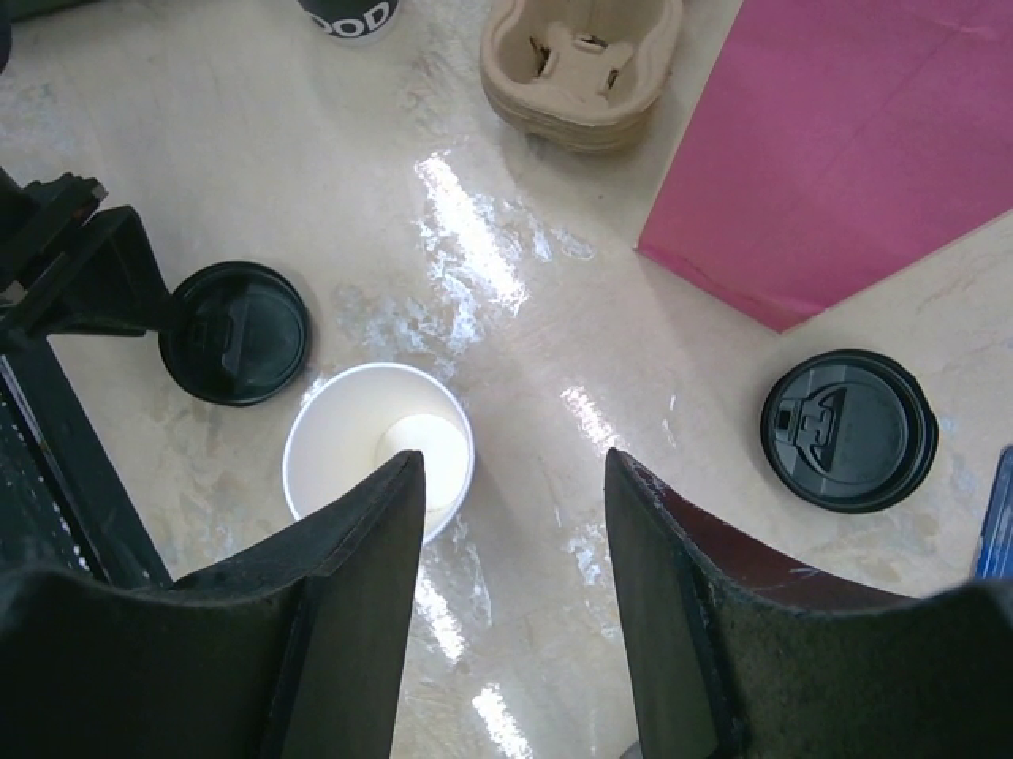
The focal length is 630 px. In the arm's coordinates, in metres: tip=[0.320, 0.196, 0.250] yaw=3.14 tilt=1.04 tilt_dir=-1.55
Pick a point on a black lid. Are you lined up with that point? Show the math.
Black lid: at (849, 434)
Spot straight below the gripper: (532, 482)
Offset right in the picture ≈ 0.183 m
Offset up in the picture ≈ 0.026 m
Picture right, in the arm's axes = (cos(yaw), sin(yaw)) = (cos(3.14), sin(3.14)) = (-1.000, 0.002)
Picture up, in the arm's axes = (-sin(yaw), cos(yaw)) = (-0.002, -1.000)
Move = offset right * picture right + offset up * picture up = 0.183 * (-1.000, 0.002) + 0.026 * (-0.002, -1.000) = (-0.183, -0.026) m
Goal = tip + move = (0.320, 0.196) + (-0.183, -0.026) = (0.137, 0.170) m
Length of the move = sqrt((-0.183)^2 + (-0.026)^2) = 0.185 m
Lined up (within 0.02 m)? 0.185 >= 0.02, so no
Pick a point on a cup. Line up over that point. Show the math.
Cup: at (377, 410)
Spot straight below the gripper: (532, 482)
Offset right in the picture ≈ -0.086 m
Offset up in the picture ≈ 0.040 m
Picture right, in the arm's axes = (cos(yaw), sin(yaw)) = (cos(3.14), sin(3.14)) = (-1.000, 0.002)
Picture up, in the arm's axes = (-sin(yaw), cos(yaw)) = (-0.002, -1.000)
Move = offset right * picture right + offset up * picture up = -0.086 * (-1.000, 0.002) + 0.040 * (-0.002, -1.000) = (0.086, -0.040) m
Goal = tip + move = (0.320, 0.196) + (0.086, -0.040) = (0.406, 0.156) m
Length of the move = sqrt(0.086^2 + (-0.040)^2) = 0.095 m
Lined up before the move (within 0.02 m)? 0.095 >= 0.02, so no
